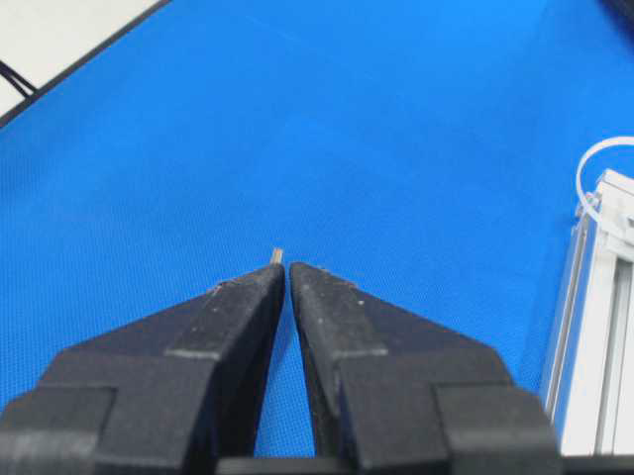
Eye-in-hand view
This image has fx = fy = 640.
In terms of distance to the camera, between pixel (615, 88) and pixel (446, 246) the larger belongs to pixel (615, 88).
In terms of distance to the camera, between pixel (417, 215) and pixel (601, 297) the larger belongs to pixel (417, 215).
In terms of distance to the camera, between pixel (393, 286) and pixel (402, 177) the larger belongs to pixel (402, 177).
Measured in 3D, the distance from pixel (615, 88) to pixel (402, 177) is 0.202 m.
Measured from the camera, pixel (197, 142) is 0.317 m away.
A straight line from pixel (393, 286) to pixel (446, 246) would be 0.039 m long.
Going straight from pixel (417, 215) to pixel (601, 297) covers 0.092 m.
